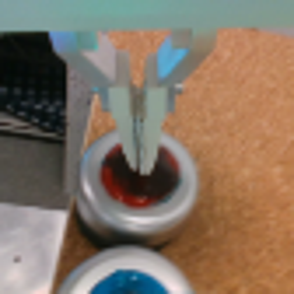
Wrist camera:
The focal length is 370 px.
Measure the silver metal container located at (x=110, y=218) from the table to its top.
40 mm.

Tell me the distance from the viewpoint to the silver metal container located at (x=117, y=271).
163 mm.

